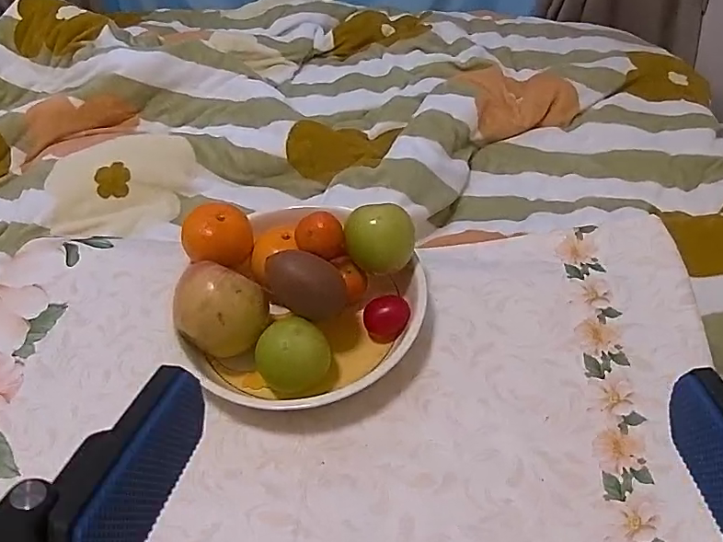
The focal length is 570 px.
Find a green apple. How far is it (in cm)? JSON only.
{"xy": [377, 232], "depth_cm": 41.5}
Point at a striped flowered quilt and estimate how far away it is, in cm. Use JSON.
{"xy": [91, 129], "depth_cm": 91.5}
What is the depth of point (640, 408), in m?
0.380
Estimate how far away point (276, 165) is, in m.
0.862
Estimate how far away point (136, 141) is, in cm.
85.6
